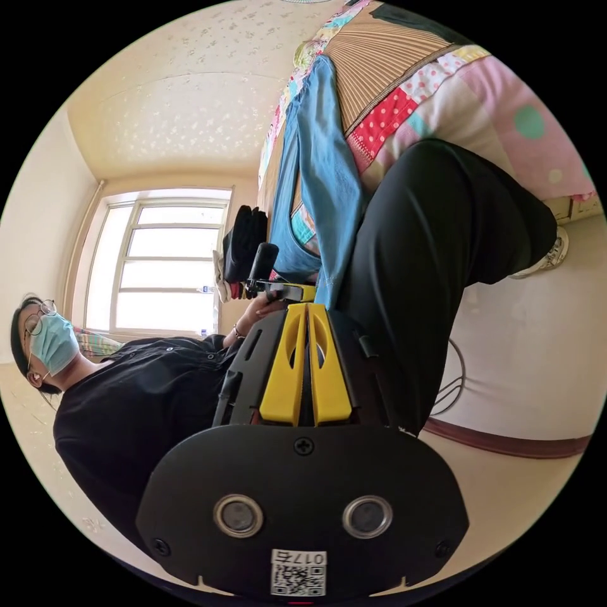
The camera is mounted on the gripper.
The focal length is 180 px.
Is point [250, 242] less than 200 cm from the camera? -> yes
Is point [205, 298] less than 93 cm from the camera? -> no
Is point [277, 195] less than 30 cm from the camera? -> no
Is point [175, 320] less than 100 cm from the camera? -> no
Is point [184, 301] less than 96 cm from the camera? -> no
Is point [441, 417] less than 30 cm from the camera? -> no
